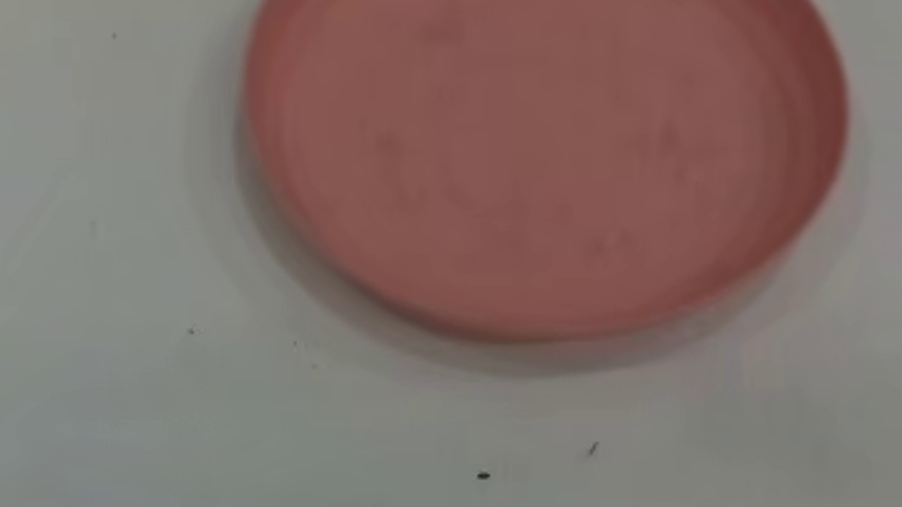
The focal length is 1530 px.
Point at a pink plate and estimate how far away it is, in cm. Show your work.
Pixel: (546, 99)
Edges: (244, 102), (845, 102)
Span in pixels = 845 − 244 = 601 px
Physical span ≈ 20.2 cm
Distance = focal length × physical span / span in pixels = 1530 × 20.2 / 601 = 51.4 cm
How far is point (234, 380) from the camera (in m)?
0.49
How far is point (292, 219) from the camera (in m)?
0.50
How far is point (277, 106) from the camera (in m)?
0.53
